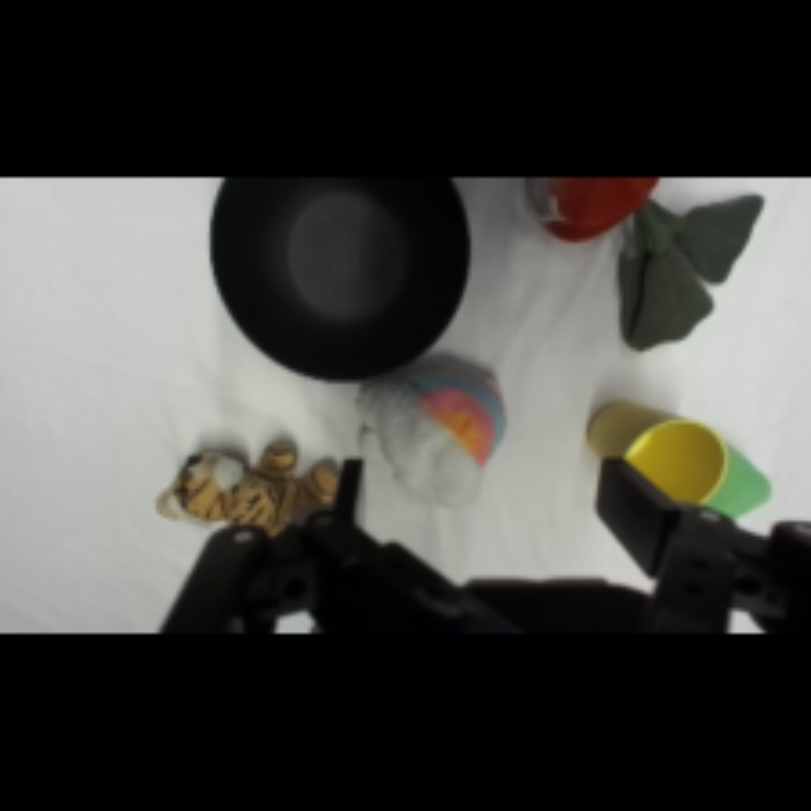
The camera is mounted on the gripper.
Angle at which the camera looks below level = 73°
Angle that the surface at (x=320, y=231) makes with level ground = 1°
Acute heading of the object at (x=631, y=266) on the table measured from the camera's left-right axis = 79°
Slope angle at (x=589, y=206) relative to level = 16°
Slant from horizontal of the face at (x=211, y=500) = 12°
